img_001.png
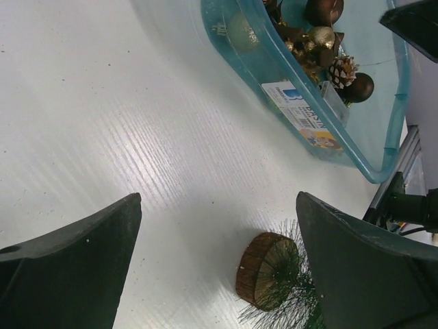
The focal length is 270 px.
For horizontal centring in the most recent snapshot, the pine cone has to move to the left.
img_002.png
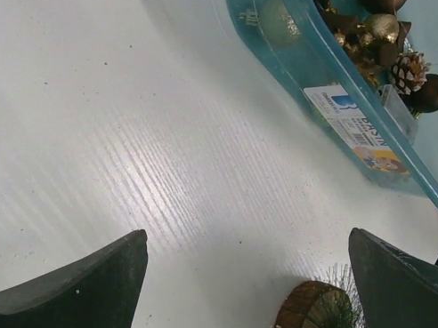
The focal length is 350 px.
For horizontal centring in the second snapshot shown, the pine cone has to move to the left.
